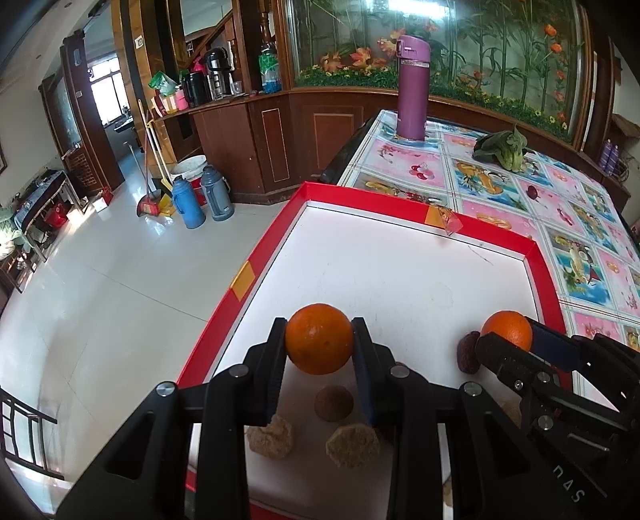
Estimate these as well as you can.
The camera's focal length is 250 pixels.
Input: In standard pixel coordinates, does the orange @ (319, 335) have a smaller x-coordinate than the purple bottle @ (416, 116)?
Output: Yes.
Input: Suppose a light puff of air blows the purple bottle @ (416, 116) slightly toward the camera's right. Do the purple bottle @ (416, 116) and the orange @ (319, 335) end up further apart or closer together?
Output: Further apart.
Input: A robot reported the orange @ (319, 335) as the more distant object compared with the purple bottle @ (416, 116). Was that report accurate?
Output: No.
